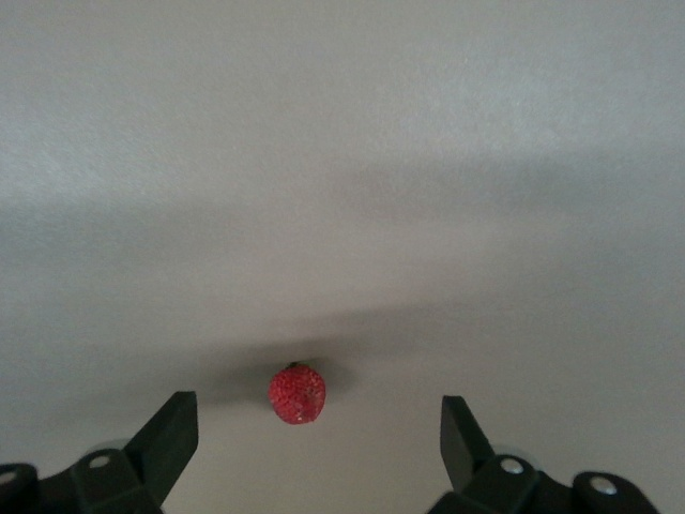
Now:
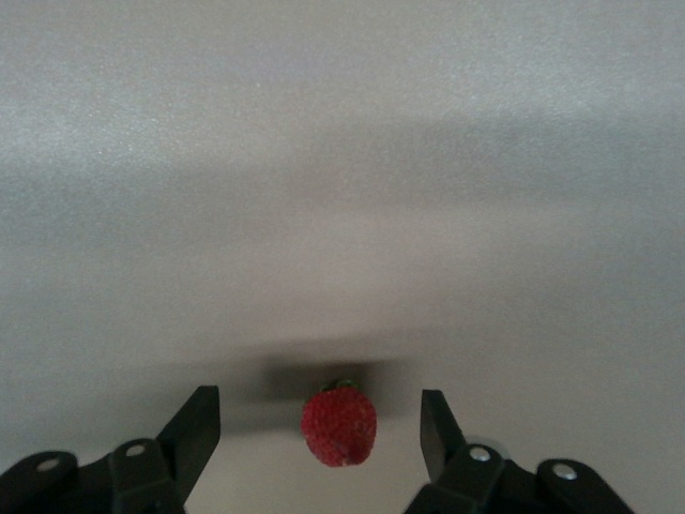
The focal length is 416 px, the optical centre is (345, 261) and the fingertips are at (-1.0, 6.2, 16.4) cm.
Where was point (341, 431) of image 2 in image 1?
[297, 394]
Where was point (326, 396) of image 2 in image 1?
[287, 371]
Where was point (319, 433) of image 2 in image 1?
[281, 397]
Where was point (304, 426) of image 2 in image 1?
[270, 393]
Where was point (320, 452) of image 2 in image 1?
[282, 411]
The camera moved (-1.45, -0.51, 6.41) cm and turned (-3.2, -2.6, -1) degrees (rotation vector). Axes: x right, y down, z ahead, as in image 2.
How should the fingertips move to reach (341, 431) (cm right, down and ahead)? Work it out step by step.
Match in image 1: (297, 394)
Lens distortion: small
Corrected for the turn = (297, 394) rotated by (3.2, 2.6, 1) degrees = (315, 368)
Parallax in y = 368 - 431 = -63 px
Pixels from centre = 368 - 261 = 107 px
Depth = (focal length · move down - pixels from centre · move ahead) / parallax = (416 · (-0.51) - 107 · 6.41) / (-63) = (-212.16 - 685.87) / (-63) = -898.03 / (-63) = 14.3 cm
Right of the camera = (x - centre x) · depth / focal length = (341 - 345) · 14.3 / 416 = -0.1 cm
Down from the camera = (y - centre y) · depth / focal length = (431 - 261) · 14.3 / 416 = 5.8 cm
From the fingertips = (right, down, depth) - fingertips = (-0.1, 5.8, 14.3) - (-1.0, 6.2, 16.4) = (0.9, -0.4, -2.1) cm
Between the fingers? yes
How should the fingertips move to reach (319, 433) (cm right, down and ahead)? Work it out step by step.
Match in image 1: (281, 397)
Lens distortion: small
Corrected for the turn = (281, 397) rotated by (3.2, 2.6, 1) degrees = (299, 370)
Parallax in y = 370 - 433 = -63 px
Pixels from centre = 370 - 261 = 109 px
Depth = (focal length · move down - pixels from centre · move ahead) / parallax = (416 · (-0.51) - 109 · 6.41) / (-63) = (-212.16 - 698.69) / (-63) = -910.85 / (-63) = 14.5 cm
Right of the camera = (x - centre x) · depth / focal length = (319 - 345) · 14.5 / 416 = -0.9 cm
Down from the camera = (y - centre y) · depth / focal length = (433 - 261) · 14.5 / 416 = 6.0 cm
From the fingertips = (right, down, depth) - fingertips = (-0.9, 6.0, 14.5) - (-1.0, 6.2, 16.4) = (0.1, -0.2, -1.9) cm
Between the fingers? yes
